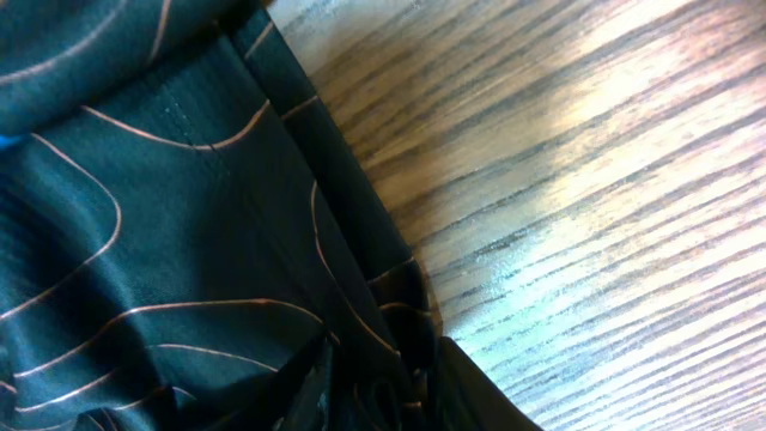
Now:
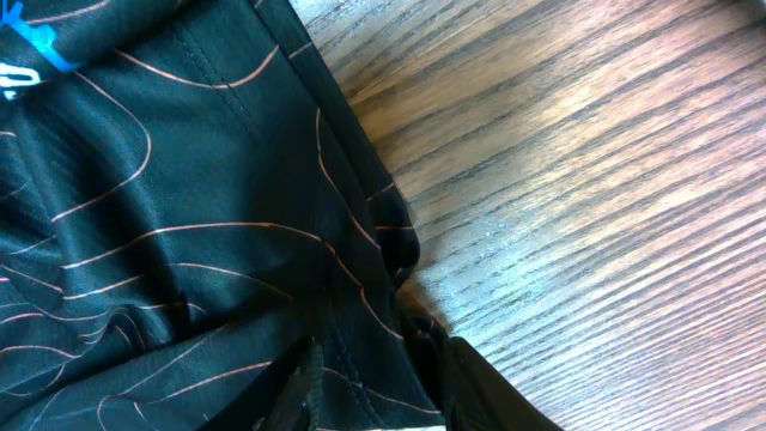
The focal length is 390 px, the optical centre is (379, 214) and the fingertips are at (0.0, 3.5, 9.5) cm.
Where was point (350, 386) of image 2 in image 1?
out of view
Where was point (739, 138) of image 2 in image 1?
out of view
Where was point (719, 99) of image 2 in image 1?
out of view
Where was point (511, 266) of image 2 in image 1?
[548, 340]
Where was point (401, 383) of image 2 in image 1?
out of view
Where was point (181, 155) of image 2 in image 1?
[157, 225]
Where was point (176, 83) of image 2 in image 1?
[151, 142]
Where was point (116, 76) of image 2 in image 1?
[79, 134]
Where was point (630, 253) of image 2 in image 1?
[685, 326]
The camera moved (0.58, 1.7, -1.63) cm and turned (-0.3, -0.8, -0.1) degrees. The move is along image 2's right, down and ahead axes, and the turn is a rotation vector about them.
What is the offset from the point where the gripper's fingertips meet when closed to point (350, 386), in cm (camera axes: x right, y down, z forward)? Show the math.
Same point in image 1: out of view, so can't triangulate
Depth by eye ≈ 12.1 cm
Right of the camera = (x - centre x) × depth / focal length = (350 - 379) × 12.1 / 390 = -0.9 cm
Down from the camera = (y - centre y) × depth / focal length = (386 - 214) × 12.1 / 390 = 5.3 cm
Offset = (right, down, depth) - fingertips = (-0.9, 5.3, 12.1) - (0.0, 3.5, 9.5) = (-0.9, 1.8, 2.6) cm
Between the fingers? no
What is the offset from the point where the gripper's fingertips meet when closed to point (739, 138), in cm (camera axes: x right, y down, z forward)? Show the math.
Same point in image 1: out of view, so can't triangulate
Depth by eye ≈ 10.2 cm
Right of the camera = (x - centre x) × depth / focal length = (739 - 379) × 10.2 / 390 = 9.4 cm
Down from the camera = (y - centre y) × depth / focal length = (138 - 214) × 10.2 / 390 = -2.0 cm
Offset = (right, down, depth) - fingertips = (9.4, -2.0, 10.2) - (0.0, 3.5, 9.5) = (9.4, -5.5, 0.7) cm
Between the fingers? no
